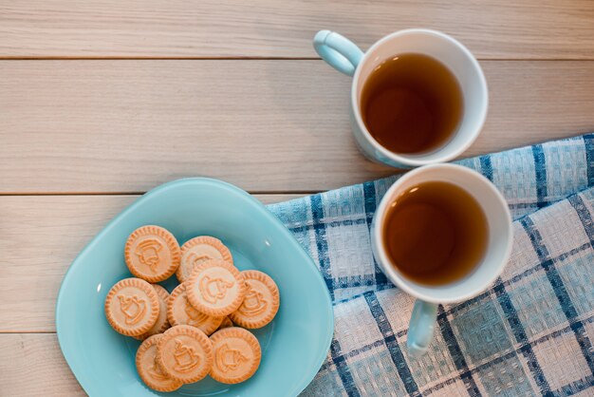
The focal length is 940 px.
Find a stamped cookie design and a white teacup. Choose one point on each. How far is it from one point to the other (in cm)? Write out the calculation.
Stamped cookie design: pixel (215, 288), depth ≈ 65.3 cm
White teacup: pixel (458, 286), depth ≈ 60.9 cm
Difference in the image plane ≈ 16.1 cm
Depth difference = 65.3 - 60.9 = 4.4 cm
Straight-line distance = √(difference in the image plane² + depth difference²) = √(16.1² + 4.4²) = 16.7 cm
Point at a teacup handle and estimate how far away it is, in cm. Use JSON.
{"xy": [421, 328], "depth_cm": 59.3}
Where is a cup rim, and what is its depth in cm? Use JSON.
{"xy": [390, 266], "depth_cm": 60.0}
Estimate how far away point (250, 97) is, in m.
0.704
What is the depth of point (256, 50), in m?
0.706
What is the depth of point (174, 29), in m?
0.706
